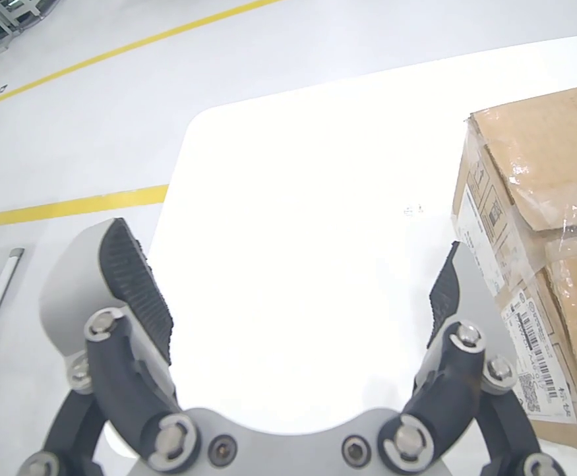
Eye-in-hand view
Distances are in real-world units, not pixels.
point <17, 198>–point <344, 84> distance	217.3 centimeters
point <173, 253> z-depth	49.8 centimeters
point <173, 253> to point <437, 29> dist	158.0 centimeters
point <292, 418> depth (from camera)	34.4 centimeters
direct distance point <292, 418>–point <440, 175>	35.1 centimeters
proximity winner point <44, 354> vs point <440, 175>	point <440, 175>
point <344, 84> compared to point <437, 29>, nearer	point <344, 84>
